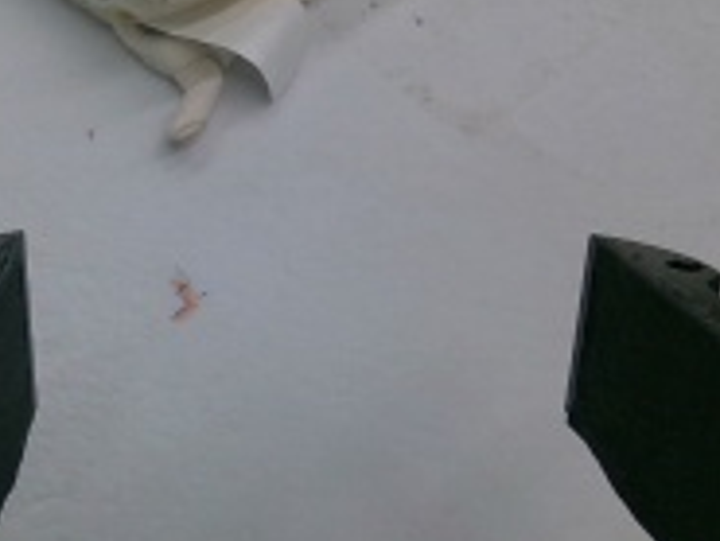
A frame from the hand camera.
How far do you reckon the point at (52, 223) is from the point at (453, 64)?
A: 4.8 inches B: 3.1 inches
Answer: A
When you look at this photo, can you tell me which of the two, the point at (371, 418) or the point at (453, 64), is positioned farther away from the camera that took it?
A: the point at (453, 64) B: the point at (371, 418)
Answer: A
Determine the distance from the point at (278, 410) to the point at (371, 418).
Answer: 0.7 inches
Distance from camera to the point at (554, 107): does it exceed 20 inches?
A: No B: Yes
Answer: A
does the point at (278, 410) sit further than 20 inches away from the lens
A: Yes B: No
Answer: B
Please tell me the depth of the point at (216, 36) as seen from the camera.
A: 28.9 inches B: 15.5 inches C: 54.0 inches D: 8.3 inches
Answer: D
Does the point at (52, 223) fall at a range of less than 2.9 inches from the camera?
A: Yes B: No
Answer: B
